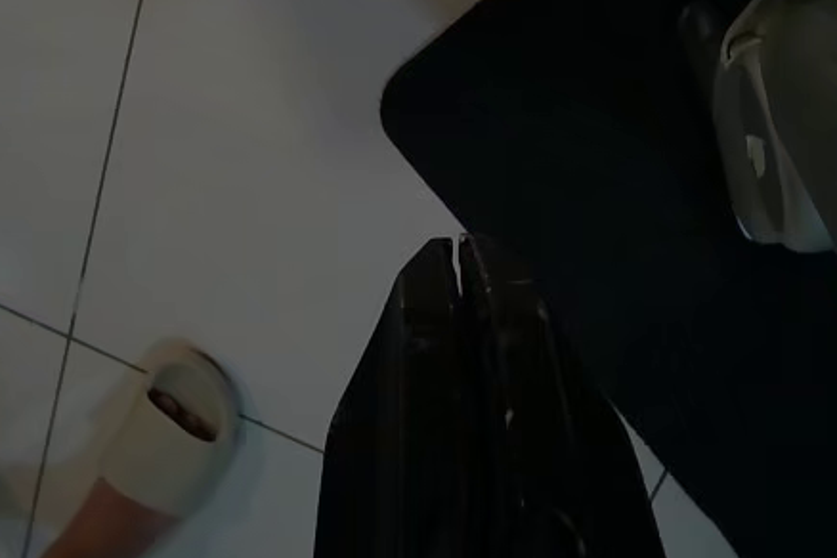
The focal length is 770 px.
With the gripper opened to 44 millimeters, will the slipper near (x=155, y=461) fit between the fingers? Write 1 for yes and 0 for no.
0

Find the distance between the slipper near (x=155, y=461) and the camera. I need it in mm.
647 millimeters

